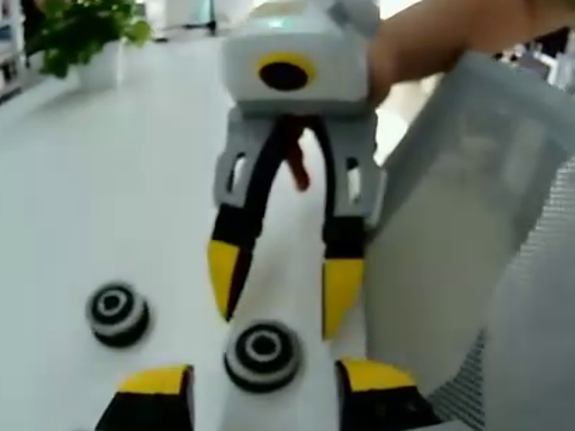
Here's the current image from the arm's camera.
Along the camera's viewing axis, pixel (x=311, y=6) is 11 centimeters out.
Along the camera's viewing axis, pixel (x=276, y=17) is 11 centimeters out.
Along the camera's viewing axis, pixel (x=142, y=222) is 25 centimeters out.
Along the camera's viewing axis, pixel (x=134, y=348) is 16 centimeters out.
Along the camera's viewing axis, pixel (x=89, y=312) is 15 centimeters out.
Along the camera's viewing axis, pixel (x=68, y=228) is 23 centimeters out.
